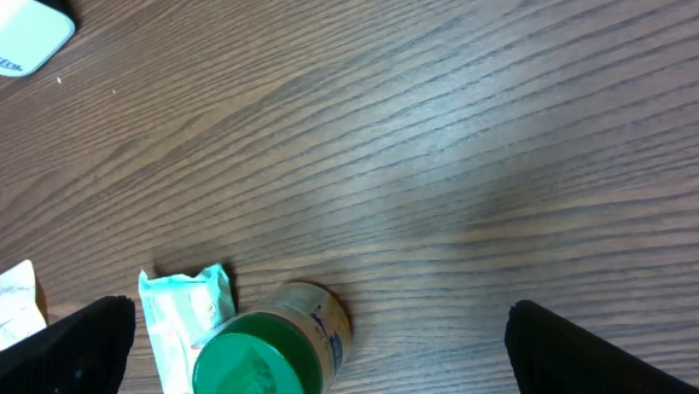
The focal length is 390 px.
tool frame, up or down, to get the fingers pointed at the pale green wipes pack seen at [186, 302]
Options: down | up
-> down
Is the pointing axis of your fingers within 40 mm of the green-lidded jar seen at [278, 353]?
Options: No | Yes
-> No
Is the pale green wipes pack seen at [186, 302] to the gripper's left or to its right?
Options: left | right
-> left
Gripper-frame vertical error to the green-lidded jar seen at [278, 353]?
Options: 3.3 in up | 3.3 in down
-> 3.3 in down
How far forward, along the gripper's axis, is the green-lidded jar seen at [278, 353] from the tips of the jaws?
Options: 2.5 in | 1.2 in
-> 2.5 in
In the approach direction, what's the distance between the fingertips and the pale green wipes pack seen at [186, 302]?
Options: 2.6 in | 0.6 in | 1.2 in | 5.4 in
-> 5.4 in
